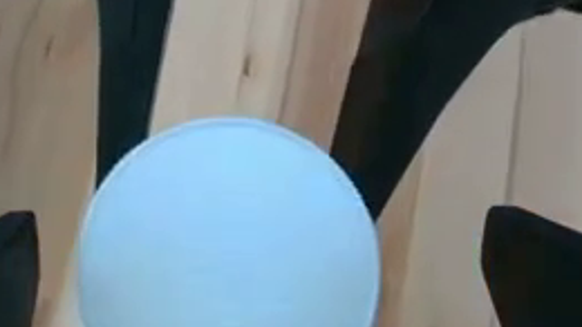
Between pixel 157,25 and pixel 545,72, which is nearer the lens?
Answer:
Pixel 157,25.
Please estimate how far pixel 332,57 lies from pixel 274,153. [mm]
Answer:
318 mm.
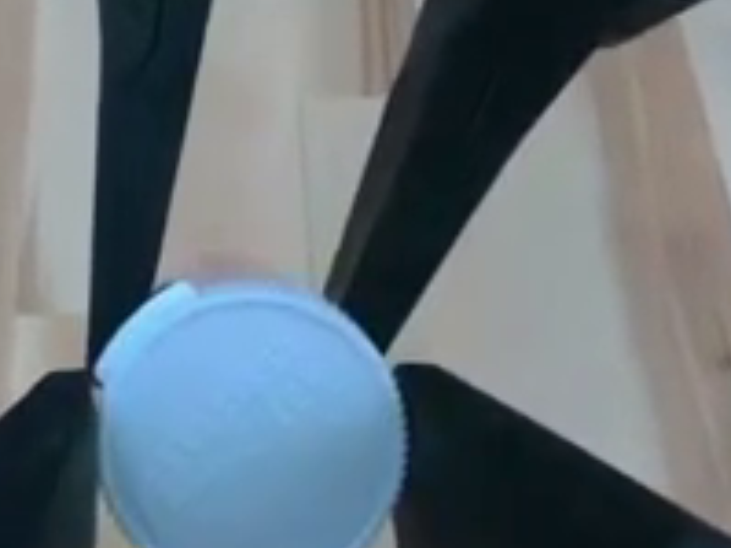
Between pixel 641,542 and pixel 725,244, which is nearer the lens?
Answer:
Pixel 641,542.
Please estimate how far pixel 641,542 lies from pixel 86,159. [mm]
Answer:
314 mm.
